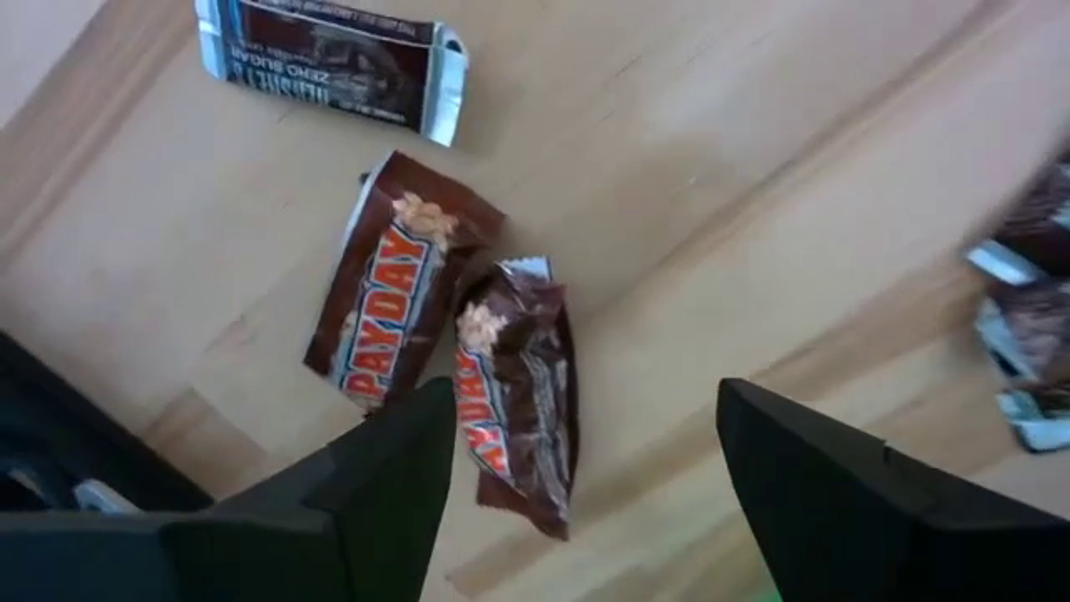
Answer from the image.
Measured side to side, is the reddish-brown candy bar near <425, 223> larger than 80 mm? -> Nope.
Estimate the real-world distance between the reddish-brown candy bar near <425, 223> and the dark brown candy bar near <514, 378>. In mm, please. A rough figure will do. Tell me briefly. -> That's roughly 55 mm.
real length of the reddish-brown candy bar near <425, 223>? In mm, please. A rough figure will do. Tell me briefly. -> Somewhere around 73 mm.
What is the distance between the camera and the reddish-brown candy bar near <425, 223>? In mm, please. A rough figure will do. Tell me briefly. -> Estimated at 156 mm.
